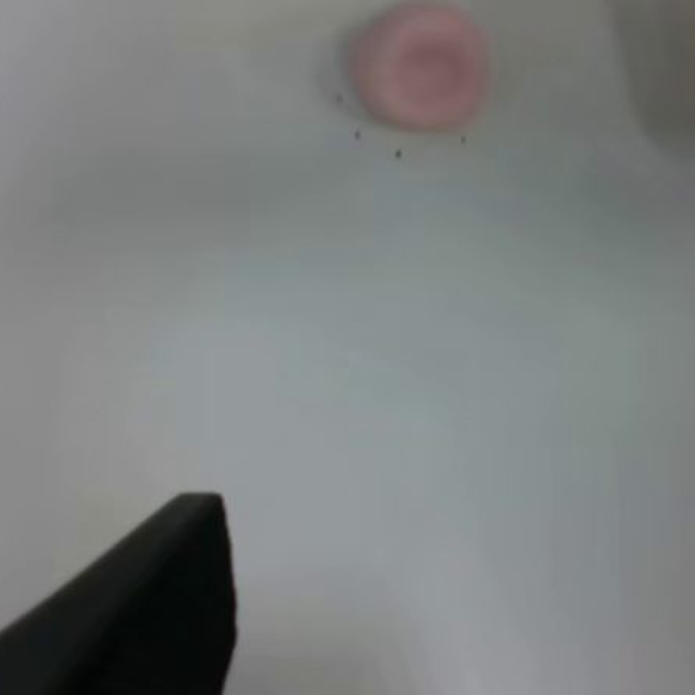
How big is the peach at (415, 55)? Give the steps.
True span: about 6.4 cm
Opposite edges: (415, 0), (415, 131)
Span in the image = 131 - 0 = 131 px
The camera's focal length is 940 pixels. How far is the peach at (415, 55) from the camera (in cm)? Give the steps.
Depth = focal length * true span / span in the image = 940 * 6.4 / 131 = 45.9 cm
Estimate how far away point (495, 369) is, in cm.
43.7
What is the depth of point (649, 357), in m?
0.442
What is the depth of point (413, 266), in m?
0.459
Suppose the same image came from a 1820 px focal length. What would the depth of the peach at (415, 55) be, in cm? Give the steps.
Depth = focal length * true span / span in the image = 1820 * 6.4 / 131 = 88.9 cm
